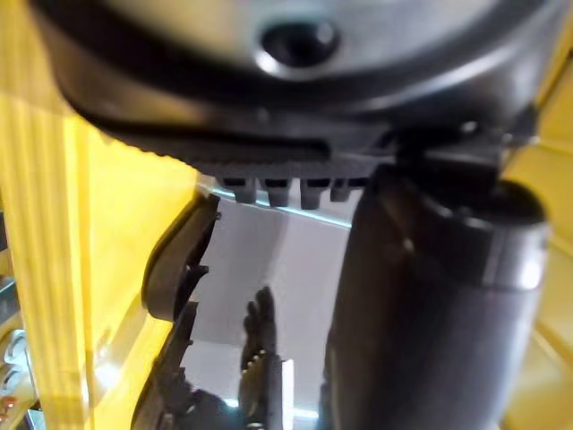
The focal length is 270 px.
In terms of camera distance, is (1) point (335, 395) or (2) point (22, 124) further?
(2) point (22, 124)

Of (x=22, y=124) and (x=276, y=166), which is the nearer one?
(x=276, y=166)

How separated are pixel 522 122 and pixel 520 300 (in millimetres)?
35

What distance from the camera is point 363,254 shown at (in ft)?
0.204

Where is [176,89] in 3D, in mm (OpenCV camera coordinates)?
(-22, -25, 48)

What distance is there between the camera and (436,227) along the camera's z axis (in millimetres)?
48

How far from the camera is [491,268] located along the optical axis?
4.6 centimetres

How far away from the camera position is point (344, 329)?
6.9cm

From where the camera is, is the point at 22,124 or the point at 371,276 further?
the point at 22,124

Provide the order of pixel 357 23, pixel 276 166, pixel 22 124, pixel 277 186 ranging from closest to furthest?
1. pixel 357 23
2. pixel 276 166
3. pixel 277 186
4. pixel 22 124

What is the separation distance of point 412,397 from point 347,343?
18 millimetres

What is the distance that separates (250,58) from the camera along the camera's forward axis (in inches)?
1.81

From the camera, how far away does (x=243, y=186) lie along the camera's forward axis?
3.77 inches

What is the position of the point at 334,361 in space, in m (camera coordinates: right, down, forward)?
(0.010, 0.036, 0.073)

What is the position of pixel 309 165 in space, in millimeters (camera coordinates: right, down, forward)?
(3, -15, 64)

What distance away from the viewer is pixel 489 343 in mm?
49

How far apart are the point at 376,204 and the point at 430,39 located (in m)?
0.030

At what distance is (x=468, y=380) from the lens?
5.2 cm

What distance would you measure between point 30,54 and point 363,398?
0.185m

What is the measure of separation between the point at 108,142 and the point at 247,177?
0.143 meters

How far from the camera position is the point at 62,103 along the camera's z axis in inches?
5.00

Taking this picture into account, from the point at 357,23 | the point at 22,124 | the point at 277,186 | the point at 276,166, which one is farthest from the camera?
the point at 22,124

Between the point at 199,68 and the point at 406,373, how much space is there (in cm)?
7.1
